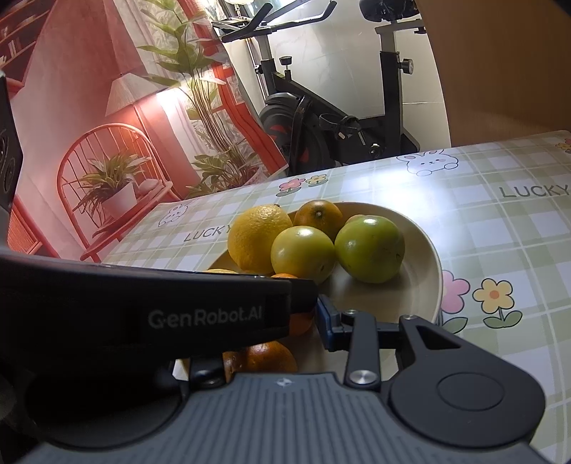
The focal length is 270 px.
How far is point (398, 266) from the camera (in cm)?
15.9
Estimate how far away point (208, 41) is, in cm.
87.1
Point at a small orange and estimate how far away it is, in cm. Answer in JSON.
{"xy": [300, 321], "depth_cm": 14.4}
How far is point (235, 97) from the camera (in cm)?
106.4
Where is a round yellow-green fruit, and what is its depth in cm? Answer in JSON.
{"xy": [369, 243], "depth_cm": 15.7}
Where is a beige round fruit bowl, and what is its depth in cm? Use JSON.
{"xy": [415, 290], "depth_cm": 15.0}
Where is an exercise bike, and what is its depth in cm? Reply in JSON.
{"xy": [314, 134], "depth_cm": 106.7}
